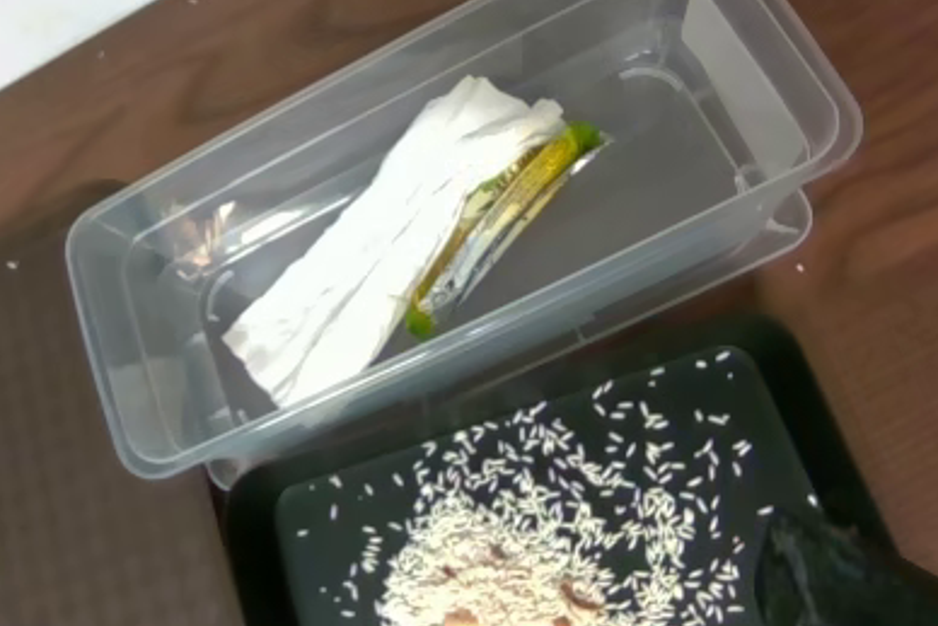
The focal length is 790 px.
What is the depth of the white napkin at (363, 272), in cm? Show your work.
True size ~ 19.3 cm
Endpoints: (264, 385), (515, 100)
Apparent size = sqrt((515 - 264)**2 + (385 - 100)**2) = 380 px
Distance = focal length * true size / apparent size = 790 * 19.3 / 380 = 40.1 cm
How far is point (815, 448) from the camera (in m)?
0.342
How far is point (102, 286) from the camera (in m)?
0.373
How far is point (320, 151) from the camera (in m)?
0.398
